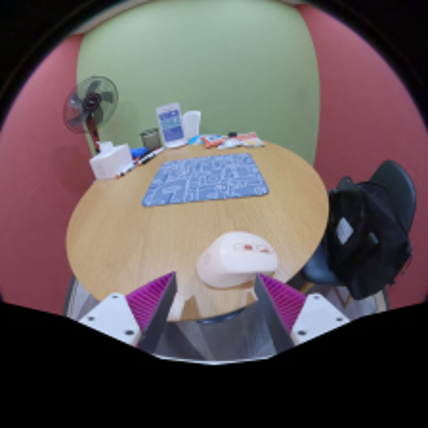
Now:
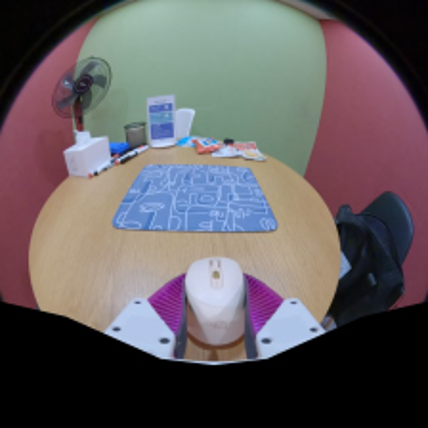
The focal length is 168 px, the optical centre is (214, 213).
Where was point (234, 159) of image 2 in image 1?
[236, 148]
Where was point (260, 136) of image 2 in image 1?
[266, 127]
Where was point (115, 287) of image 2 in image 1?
[145, 242]
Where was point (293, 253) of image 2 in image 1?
[281, 209]
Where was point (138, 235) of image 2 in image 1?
[162, 208]
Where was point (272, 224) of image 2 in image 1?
[264, 190]
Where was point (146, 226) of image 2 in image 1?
[168, 201]
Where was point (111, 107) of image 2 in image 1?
[123, 119]
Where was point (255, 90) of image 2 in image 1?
[253, 85]
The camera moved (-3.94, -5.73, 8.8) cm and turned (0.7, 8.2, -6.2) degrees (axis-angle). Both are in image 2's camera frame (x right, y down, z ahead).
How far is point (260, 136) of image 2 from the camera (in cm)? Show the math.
Match in image 1: (266, 127)
Lens distortion: too large to triangulate
Depth ~ 135.2 cm
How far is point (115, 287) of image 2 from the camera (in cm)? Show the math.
Match in image 1: (145, 242)
Lens distortion: too large to triangulate
Depth ~ 17.6 cm
